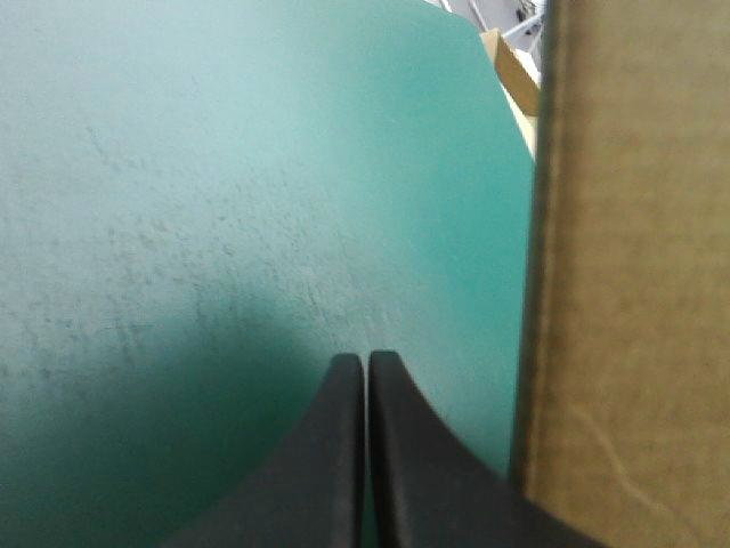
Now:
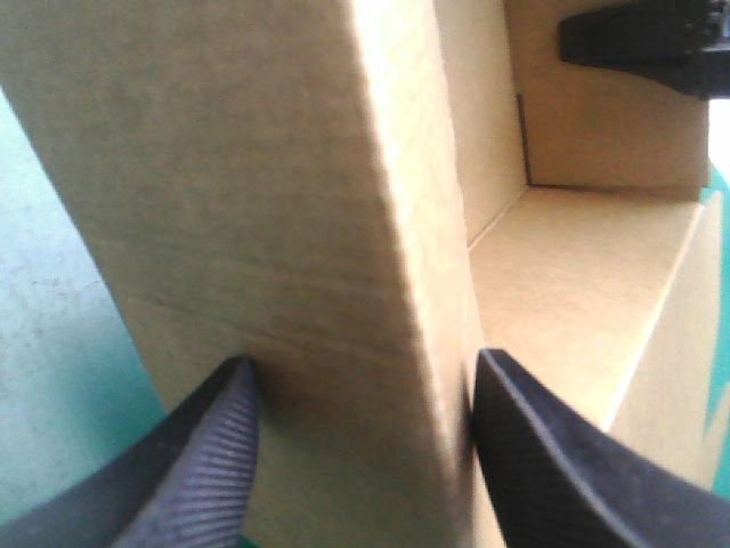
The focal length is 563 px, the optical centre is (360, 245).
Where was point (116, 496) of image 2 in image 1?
on the gripper
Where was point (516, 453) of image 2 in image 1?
on the gripper
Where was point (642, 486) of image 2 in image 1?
on the gripper
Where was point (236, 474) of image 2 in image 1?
on the gripper
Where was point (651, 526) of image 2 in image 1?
on the gripper
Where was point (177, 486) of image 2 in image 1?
on the gripper
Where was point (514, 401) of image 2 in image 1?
on the gripper
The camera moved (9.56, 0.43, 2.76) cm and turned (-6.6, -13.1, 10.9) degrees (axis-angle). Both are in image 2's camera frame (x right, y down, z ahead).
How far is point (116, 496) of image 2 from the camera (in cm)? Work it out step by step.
In image 1: it moves with the camera, so can't triangulate
Depth by eye ≈ 6.9 cm
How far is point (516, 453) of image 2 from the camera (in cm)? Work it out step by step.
In image 1: it moves with the camera, so can't triangulate
Depth by eye ≈ 9.2 cm
